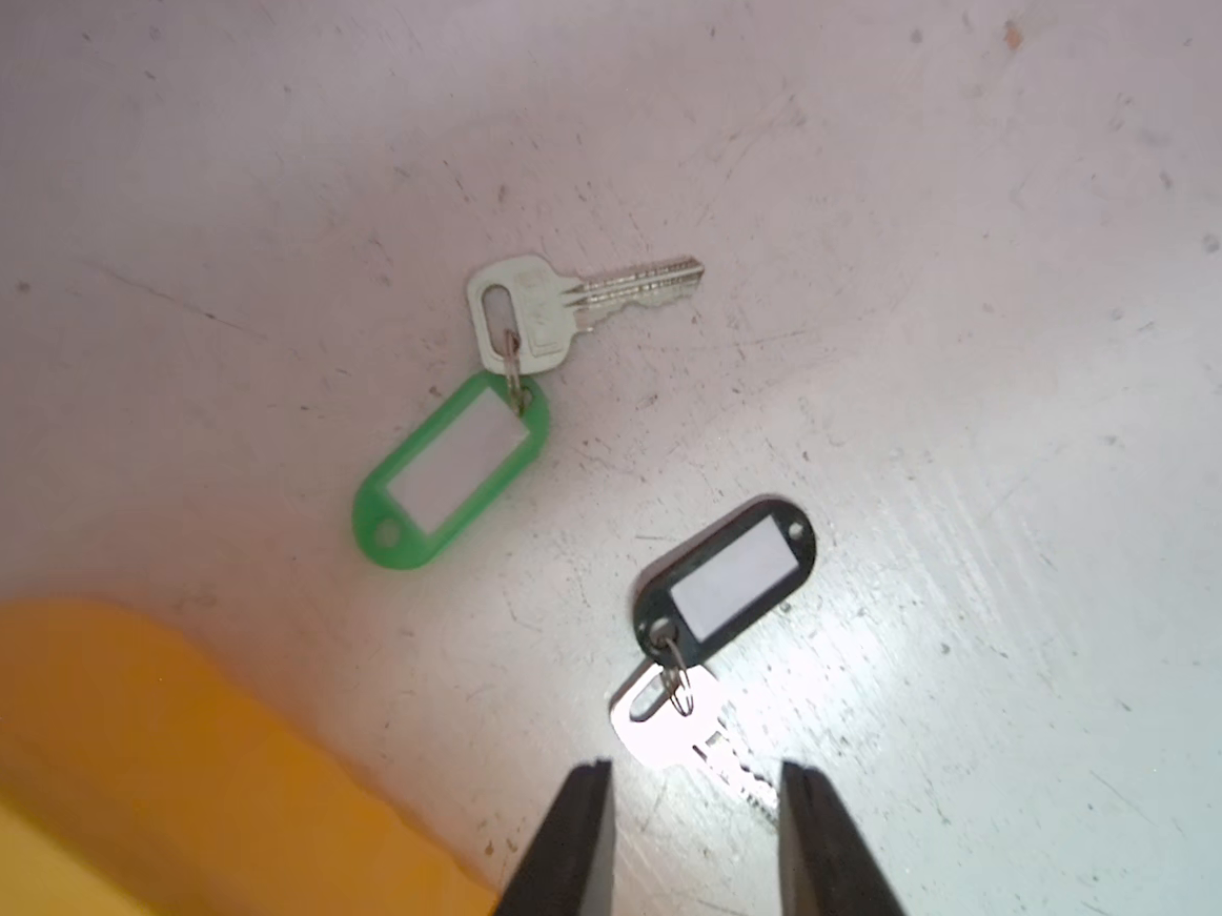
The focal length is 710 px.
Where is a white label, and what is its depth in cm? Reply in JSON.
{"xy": [467, 453], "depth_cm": 15.3}
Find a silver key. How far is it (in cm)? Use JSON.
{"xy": [557, 304], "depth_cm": 15.6}
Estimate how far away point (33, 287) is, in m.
0.138
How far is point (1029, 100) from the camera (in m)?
0.178
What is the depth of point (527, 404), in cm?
15.6
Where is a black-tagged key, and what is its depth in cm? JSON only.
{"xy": [739, 567], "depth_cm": 16.7}
